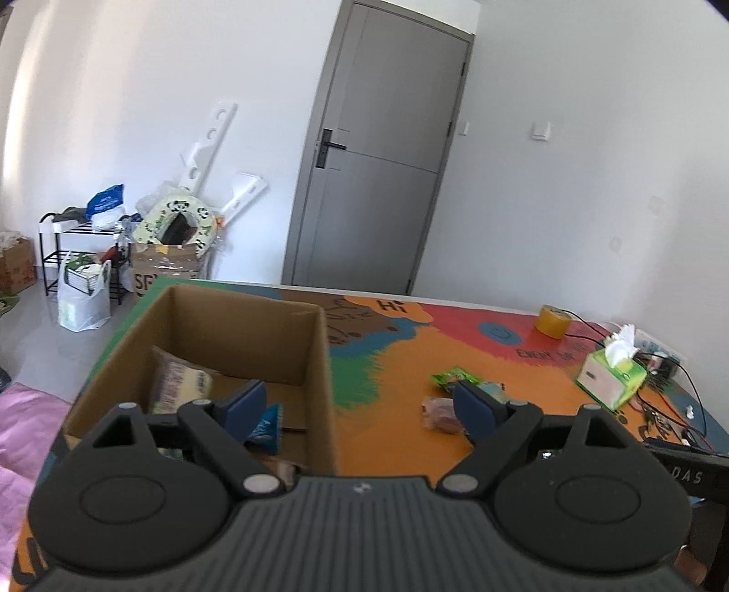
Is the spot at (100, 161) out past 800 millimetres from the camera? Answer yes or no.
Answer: yes
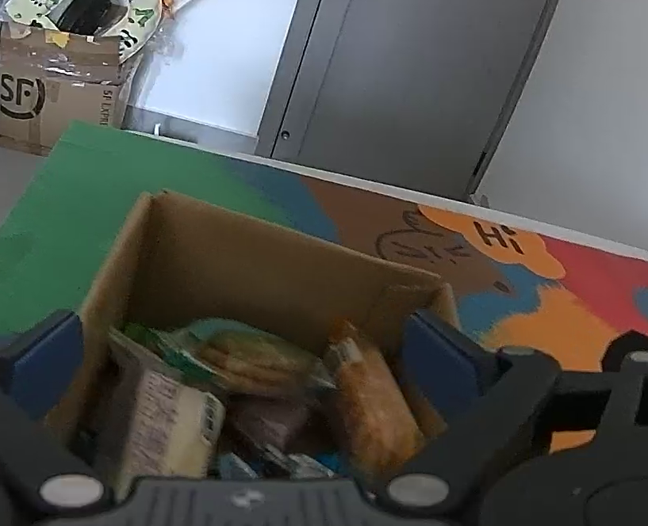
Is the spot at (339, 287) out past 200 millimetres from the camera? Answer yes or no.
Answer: yes
